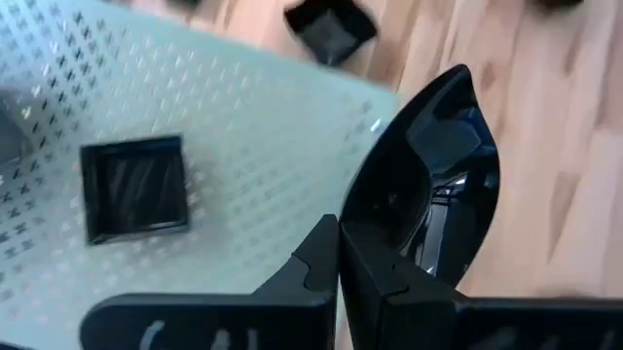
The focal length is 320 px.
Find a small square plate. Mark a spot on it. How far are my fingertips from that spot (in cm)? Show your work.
Where the fingertips would meet: pixel (342, 232), depth ≈ 11.0 cm
Small square plate: pixel (133, 187), depth ≈ 19.7 cm
Forward = object depth - fingertip depth = 19.7 - 11.0 = 8.7 cm
Right of the fingertips ≈ -12.3 cm
Down from the fingertips ≈ -1.3 cm
Total distance = sqrt(forward^2 + right^2 + down^2) = sqrt(8.7^2 + (-12.3)^2 + (-1.3)^2) = 15.1 cm
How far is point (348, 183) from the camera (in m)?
0.218
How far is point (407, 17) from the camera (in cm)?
40.4
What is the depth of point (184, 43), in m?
0.219
